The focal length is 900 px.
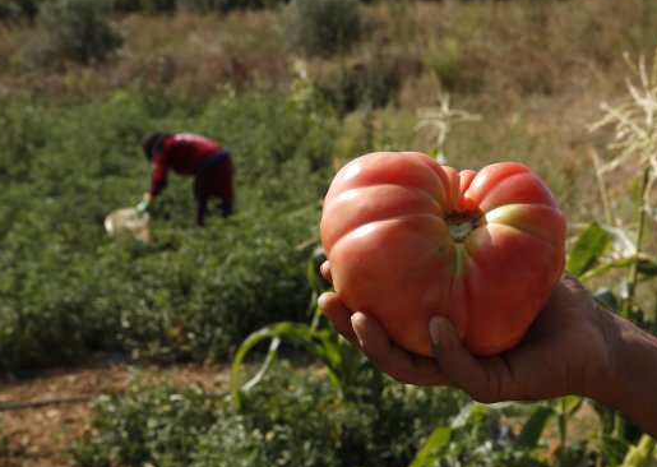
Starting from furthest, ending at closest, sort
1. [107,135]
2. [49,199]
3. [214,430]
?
[107,135], [49,199], [214,430]

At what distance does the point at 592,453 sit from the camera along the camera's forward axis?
9.12 ft

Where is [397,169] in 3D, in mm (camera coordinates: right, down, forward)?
(110, -102, 1424)

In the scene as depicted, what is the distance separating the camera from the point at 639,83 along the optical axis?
30.6 ft

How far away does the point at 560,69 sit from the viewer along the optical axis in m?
10.8

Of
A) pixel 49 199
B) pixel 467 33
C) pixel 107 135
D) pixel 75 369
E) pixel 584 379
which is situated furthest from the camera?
pixel 467 33

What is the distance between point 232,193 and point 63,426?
9.99 feet

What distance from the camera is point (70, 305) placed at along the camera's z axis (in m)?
5.82

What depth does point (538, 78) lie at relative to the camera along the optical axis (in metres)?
10.8

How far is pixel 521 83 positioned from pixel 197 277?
20.4ft

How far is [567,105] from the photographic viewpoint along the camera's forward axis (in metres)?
9.48

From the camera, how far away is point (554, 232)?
141cm

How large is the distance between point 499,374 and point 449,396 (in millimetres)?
2746

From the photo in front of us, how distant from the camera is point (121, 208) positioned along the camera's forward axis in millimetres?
8168

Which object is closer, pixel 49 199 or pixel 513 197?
pixel 513 197

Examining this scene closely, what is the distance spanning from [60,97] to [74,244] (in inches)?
324

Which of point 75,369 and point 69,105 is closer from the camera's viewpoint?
point 75,369

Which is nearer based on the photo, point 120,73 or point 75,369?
point 75,369

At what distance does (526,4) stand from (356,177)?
13.1 meters

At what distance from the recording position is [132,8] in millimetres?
24671

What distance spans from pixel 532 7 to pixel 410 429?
1014cm

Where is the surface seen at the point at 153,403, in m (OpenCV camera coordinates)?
(-0.88, 0.86, 4.54)

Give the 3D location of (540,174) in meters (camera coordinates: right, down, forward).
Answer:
(1.72, -0.48, 7.21)
